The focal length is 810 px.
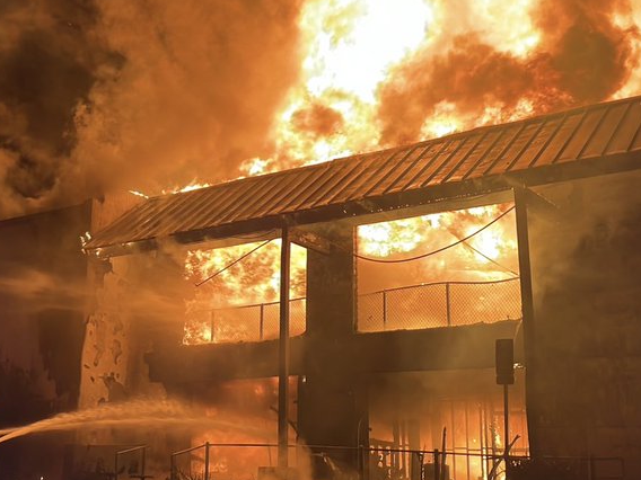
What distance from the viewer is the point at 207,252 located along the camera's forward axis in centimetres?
2190

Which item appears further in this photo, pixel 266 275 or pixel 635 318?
pixel 266 275

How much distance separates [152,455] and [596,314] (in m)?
10.8

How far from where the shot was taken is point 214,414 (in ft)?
70.7

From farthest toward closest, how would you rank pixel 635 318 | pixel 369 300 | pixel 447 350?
1. pixel 369 300
2. pixel 447 350
3. pixel 635 318

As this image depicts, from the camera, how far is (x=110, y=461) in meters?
17.8

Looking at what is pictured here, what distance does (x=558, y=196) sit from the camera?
1587 cm

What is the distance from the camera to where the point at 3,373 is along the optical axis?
18603 mm

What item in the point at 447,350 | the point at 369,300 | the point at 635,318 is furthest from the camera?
the point at 369,300

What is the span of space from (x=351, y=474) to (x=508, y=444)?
4062mm

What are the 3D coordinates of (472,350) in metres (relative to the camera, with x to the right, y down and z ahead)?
(3.10, 2.29, 17.04)

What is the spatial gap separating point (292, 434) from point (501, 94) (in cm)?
984

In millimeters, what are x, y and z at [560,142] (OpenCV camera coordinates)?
(4083, -1667, 14400)

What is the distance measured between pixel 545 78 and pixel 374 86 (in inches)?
160

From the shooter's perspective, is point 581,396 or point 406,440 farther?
point 406,440

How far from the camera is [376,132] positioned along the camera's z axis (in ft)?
68.1

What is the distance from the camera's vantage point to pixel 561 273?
15.7 metres

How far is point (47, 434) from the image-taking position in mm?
17790

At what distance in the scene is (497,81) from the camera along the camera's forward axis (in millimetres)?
19948

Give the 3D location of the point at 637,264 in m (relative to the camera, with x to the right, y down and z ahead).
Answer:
(5.57, 0.44, 14.96)

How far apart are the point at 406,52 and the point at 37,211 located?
34.1 feet

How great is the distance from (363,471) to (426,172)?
234 inches
